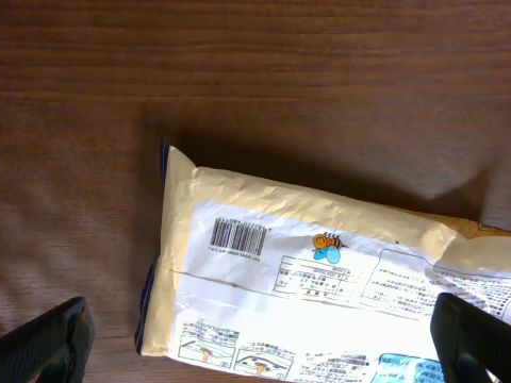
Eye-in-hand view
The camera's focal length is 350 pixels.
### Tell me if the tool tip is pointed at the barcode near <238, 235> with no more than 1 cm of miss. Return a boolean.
false

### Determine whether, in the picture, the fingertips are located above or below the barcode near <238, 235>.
below

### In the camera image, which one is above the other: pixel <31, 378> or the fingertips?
the fingertips

